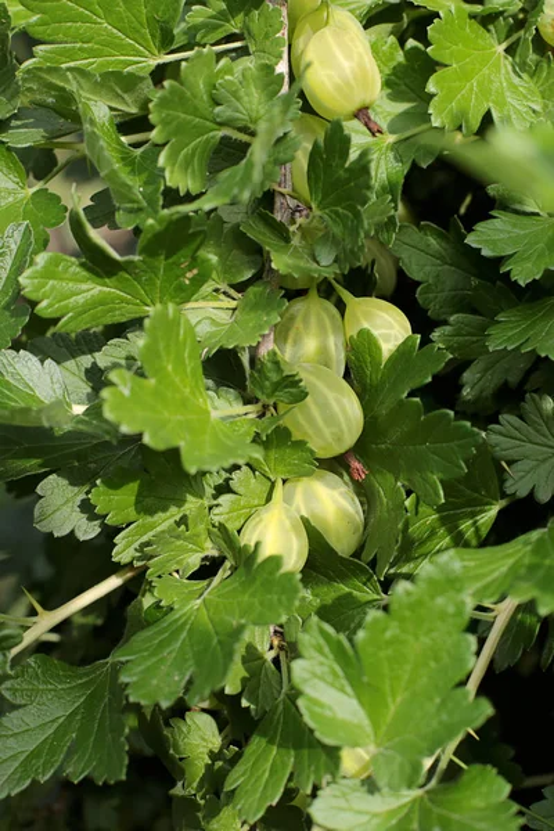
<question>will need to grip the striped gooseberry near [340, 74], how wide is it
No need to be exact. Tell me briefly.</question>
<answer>Somewhere near 2 cm.</answer>
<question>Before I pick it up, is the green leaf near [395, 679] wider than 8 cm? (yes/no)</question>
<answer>No</answer>
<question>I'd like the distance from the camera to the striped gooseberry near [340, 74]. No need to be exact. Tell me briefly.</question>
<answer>Maybe 30 cm.</answer>
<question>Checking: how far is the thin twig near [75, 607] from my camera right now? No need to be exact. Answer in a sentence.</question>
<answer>It's 31 cm away.</answer>
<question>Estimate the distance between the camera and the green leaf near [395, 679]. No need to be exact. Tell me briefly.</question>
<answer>Roughly 25 cm.</answer>
